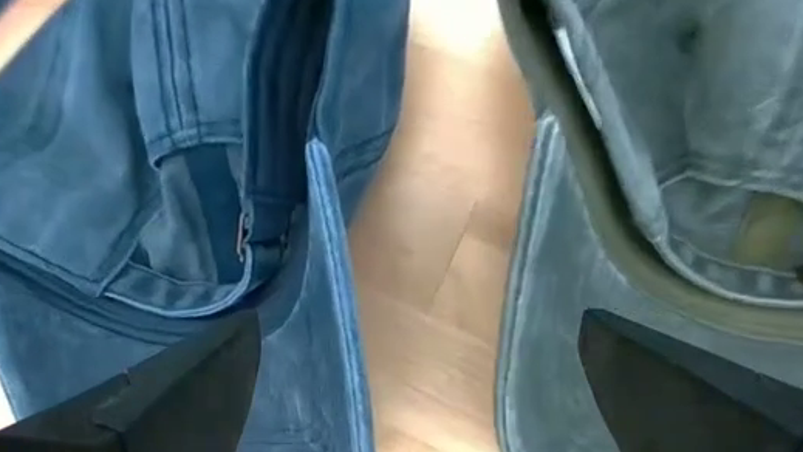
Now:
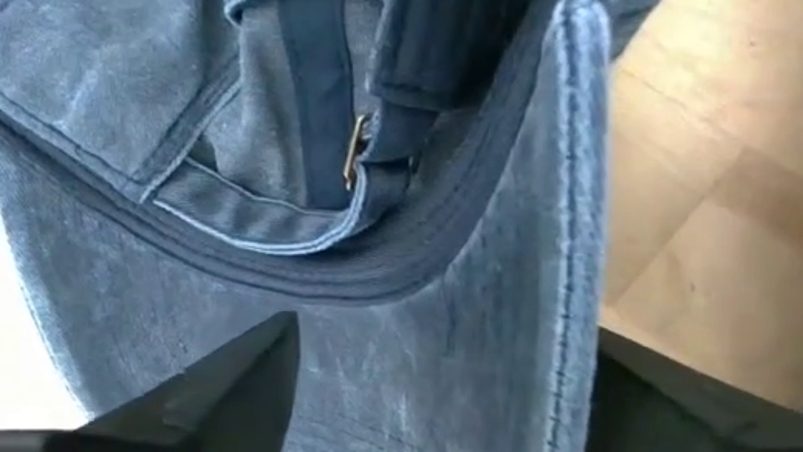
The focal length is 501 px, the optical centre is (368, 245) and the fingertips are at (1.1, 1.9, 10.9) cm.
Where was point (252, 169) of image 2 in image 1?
[177, 263]
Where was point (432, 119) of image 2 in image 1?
[290, 210]
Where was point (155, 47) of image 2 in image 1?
[102, 191]
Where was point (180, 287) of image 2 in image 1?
[126, 357]
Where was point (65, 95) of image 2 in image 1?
[39, 228]
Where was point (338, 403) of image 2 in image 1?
[258, 423]
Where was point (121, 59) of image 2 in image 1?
[78, 201]
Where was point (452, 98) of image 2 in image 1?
[299, 197]
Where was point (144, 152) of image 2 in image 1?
[98, 260]
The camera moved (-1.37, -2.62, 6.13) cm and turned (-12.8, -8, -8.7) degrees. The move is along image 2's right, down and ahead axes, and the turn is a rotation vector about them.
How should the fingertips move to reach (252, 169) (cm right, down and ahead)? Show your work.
In image 1: (177, 263)
Lens distortion: small
With the camera's turn undone = (177, 263) rotated by (12.8, 8, 8.7) degrees = (258, 128)
Shift in y = 128 - 169 = -41 px
Pixels from centre = 128 - 245 = -117 px
Depth = (focal length * move down - pixels from centre * move ahead) / shift = (501 * (-2.62) - (-117) * 6.13) / (-41) = (-1312.62 - (-717.21)) / (-41) = -595.41 / (-41) = 14.5 cm
Right of the camera = (x - centre x) * depth / focal length = (252 - 368) * 14.5 / 501 = -3.4 cm
Down from the camera = (y - centre y) * depth / focal length = (169 - 245) * 14.5 / 501 = -2.2 cm
From the fingertips = (right, down, depth) - fingertips = (-3.4, -2.2, 14.5) - (1.1, 1.9, 10.9) = (-4.5, -4.1, 3.6) cm
Between the fingers? no
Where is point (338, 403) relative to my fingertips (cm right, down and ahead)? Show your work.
In image 1: (258, 423)
Lens distortion: small
With the camera's turn undone = (258, 423) rotated by (12.8, 8, 8.7) degrees = (318, 290)
Shift in y = 290 - 403 = -113 px
Pixels from centre = 290 - 245 = 45 px
Depth = (focal length * move down - pixels from centre * move ahead) / shift = (501 * (-2.62) - 45 * 6.13) / (-113) = (-1312.62 - 275.85) / (-113) = -1588.47 / (-113) = 14.1 cm
Right of the camera = (x - centre x) * depth / focal length = (338 - 368) * 14.1 / 501 = -0.8 cm
Down from the camera = (y - centre y) * depth / focal length = (403 - 245) * 14.1 / 501 = 4.4 cm
From the fingertips = (right, down, depth) - fingertips = (-0.8, 4.4, 14.1) - (1.1, 1.9, 10.9) = (-1.9, 2.5, 3.2) cm
Between the fingers? no
